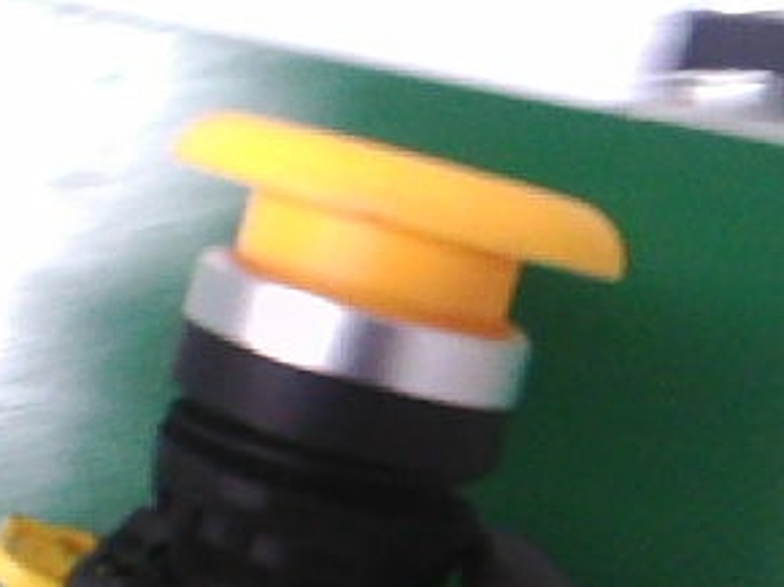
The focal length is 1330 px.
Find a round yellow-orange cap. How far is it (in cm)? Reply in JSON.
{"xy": [396, 233], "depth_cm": 10.9}
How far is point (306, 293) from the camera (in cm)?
10.6
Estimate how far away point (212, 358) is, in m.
0.111
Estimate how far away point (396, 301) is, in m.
0.109
